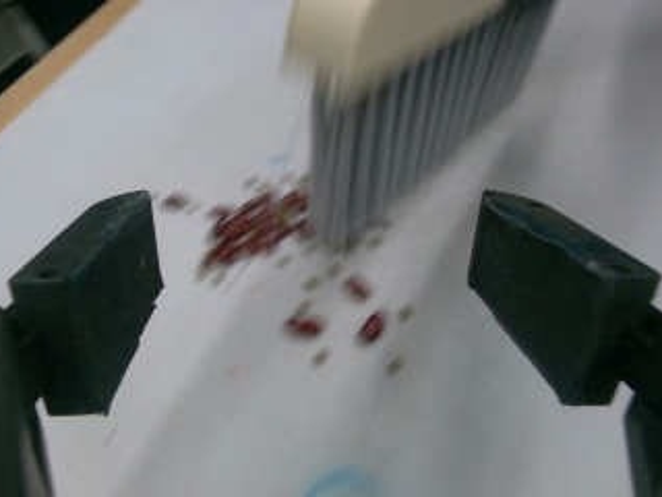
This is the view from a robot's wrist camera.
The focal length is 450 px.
Compute the depth of pixel (596, 400) in camera coordinates. Use mm. Answer: 77
Could you check if pixel (253, 145) is closer to the camera than 700 mm? Yes or no? Answer: yes
Compare pixel (209, 388) with pixel (189, 226): which one is closer to the camera? Answer: pixel (209, 388)
Which of the two, pixel (1, 355) or pixel (187, 183), is further from the camera? Answer: pixel (187, 183)
Guess how far pixel (137, 125) is from the lens. Use mm. Answer: 336
How far apart, point to point, are pixel (596, 400) and pixel (137, 125), in mm? Answer: 345
Give me the direct distance from pixel (187, 183) to pixel (189, 226). Use mm. Answer: 38
